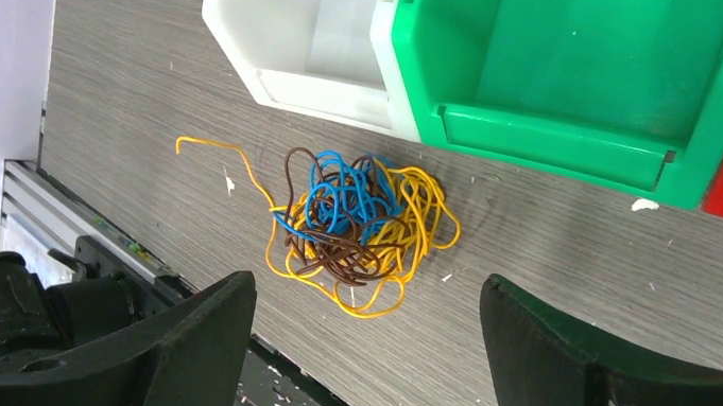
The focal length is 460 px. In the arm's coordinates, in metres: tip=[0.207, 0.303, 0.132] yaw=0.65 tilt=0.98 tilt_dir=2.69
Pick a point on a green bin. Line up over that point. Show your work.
Green bin: pixel (583, 71)
Where the gripper would land: (491, 253)
Error right in the picture ~ 0.046 m
Error up in the picture ~ 0.089 m
Picture right, in the arm's axes = (cos(yaw), sin(yaw)) = (cos(0.65), sin(0.65)) = (0.796, 0.605)
Picture up, in the arm's axes = (-sin(yaw), cos(yaw)) = (-0.605, 0.796)
Move = error right * picture right + error up * picture up = 0.046 * (0.796, 0.605) + 0.089 * (-0.605, 0.796) = (-0.017, 0.099) m
New position = tip + move = (0.207, 0.303) + (-0.017, 0.099) = (0.190, 0.402) m
Length of the move = sqrt((-0.017)**2 + 0.099**2) = 0.100 m
Lined up before the move (within 0.02 m)? 0.100 >= 0.02, so no
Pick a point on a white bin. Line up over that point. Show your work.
White bin: pixel (298, 21)
Where the gripper would land: (491, 253)
Error right in the picture ~ -0.120 m
Error up in the picture ~ 0.144 m
Picture right, in the arm's axes = (cos(yaw), sin(yaw)) = (cos(0.65), sin(0.65)) = (0.796, 0.605)
Picture up, in the arm's axes = (-sin(yaw), cos(yaw)) = (-0.605, 0.796)
Move = error right * picture right + error up * picture up = -0.120 * (0.796, 0.605) + 0.144 * (-0.605, 0.796) = (-0.183, 0.042) m
New position = tip + move = (0.207, 0.303) + (-0.183, 0.042) = (0.024, 0.345) m
Length of the move = sqrt((-0.183)**2 + 0.042**2) = 0.188 m
Lined up before the move (within 0.02 m)? 0.188 >= 0.02, so no
